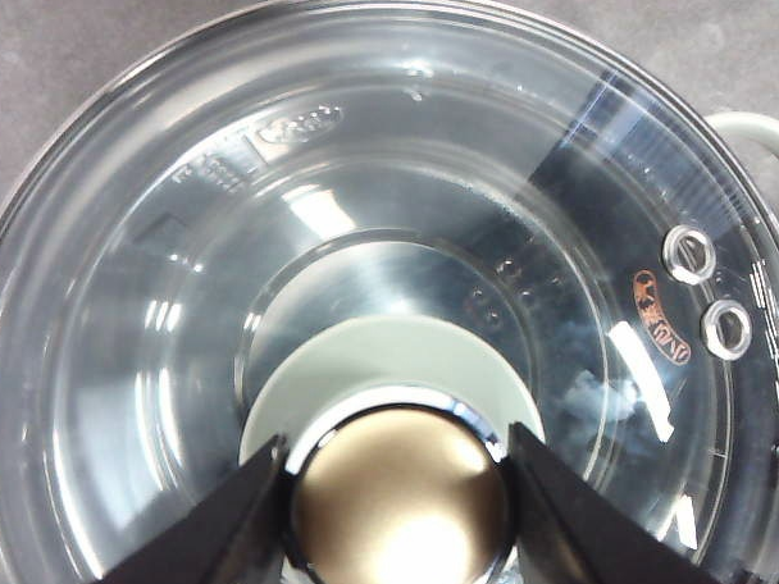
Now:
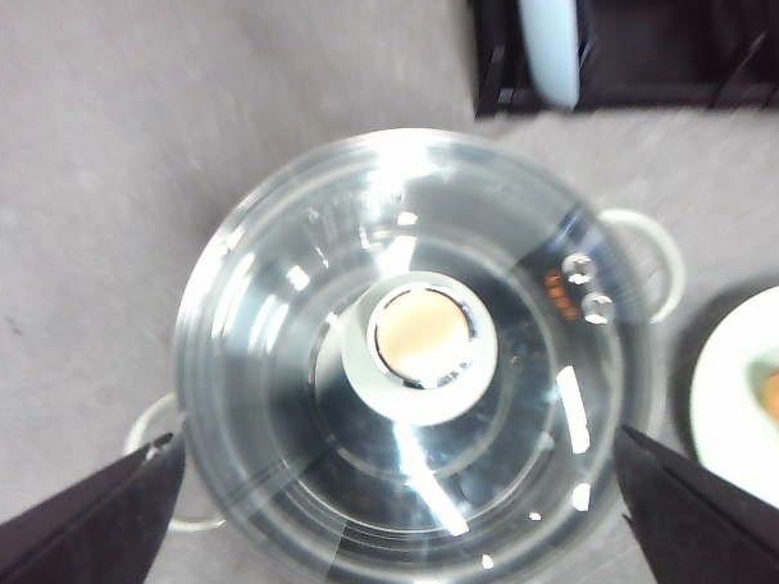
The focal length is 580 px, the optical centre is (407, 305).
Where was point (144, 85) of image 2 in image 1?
out of view
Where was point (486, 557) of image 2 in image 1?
out of view
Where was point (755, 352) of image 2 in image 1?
out of view
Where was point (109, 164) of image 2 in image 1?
out of view
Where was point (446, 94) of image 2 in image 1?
out of view
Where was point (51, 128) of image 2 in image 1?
out of view
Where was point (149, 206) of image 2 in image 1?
out of view
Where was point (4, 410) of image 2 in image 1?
out of view
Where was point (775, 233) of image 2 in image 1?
out of view
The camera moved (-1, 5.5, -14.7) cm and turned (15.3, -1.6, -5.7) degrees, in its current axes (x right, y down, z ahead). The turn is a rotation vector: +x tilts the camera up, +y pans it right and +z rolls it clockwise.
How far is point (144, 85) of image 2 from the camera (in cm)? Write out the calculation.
Same point in image 1: out of view, so can't triangulate
Depth ≈ 48.3 cm
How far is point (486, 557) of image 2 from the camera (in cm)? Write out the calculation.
Same point in image 1: out of view, so can't triangulate
Depth ≈ 28.5 cm
